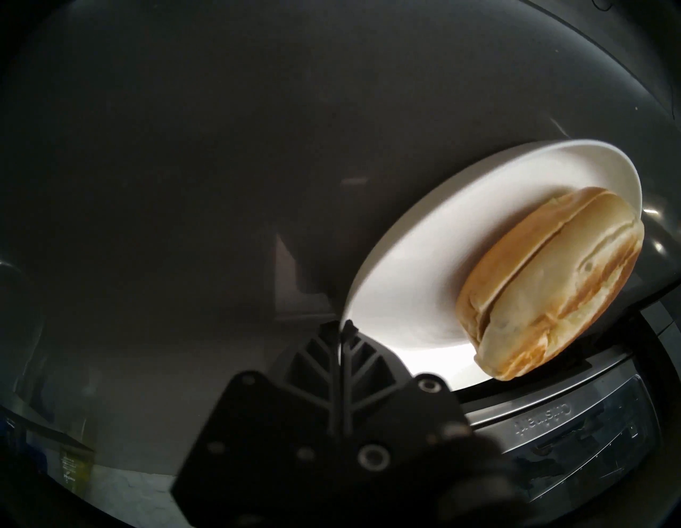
In terms of distance to the camera, between the surface at x=397, y=64 and the surface at x=282, y=201 the larger belongs to the surface at x=282, y=201.
The surface at x=277, y=112 has a depth from the camera of 7.1 centimetres.
The surface at x=234, y=397 lies at roughly 6.6 centimetres from the camera.
The distance from the camera to the surface at x=287, y=401 is 6.6 centimetres.
In camera coordinates, the surface at x=393, y=71 has a depth of 6.9 centimetres.
